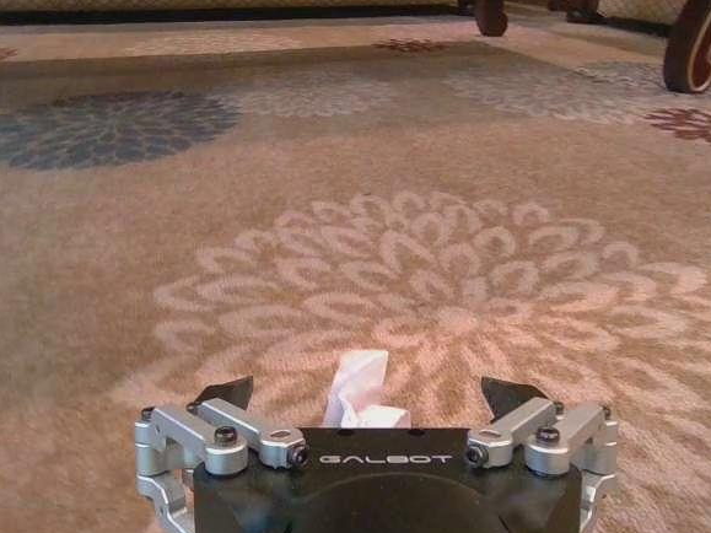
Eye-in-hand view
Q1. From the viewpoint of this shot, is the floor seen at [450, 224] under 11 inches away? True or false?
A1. False

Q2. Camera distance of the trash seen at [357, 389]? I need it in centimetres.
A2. 24.3 centimetres from the camera.

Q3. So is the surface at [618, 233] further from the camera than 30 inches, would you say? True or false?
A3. False

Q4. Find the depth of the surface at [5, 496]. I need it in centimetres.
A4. It's 23.1 centimetres away.

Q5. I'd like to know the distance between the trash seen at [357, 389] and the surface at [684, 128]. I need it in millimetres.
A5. Best guess: 768 millimetres.

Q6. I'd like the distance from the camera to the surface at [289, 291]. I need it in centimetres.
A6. 37.9 centimetres, roughly.

